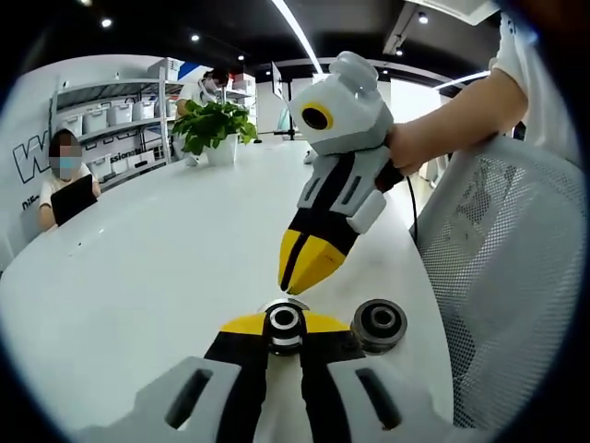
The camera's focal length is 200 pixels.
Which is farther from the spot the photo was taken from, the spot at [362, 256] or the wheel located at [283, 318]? spot at [362, 256]
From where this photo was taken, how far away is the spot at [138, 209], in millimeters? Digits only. 367
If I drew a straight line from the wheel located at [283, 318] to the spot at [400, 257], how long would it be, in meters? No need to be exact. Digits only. 0.16
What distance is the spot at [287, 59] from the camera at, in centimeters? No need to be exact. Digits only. 370
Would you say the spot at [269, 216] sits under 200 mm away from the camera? no
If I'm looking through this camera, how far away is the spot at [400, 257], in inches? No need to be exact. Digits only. 8
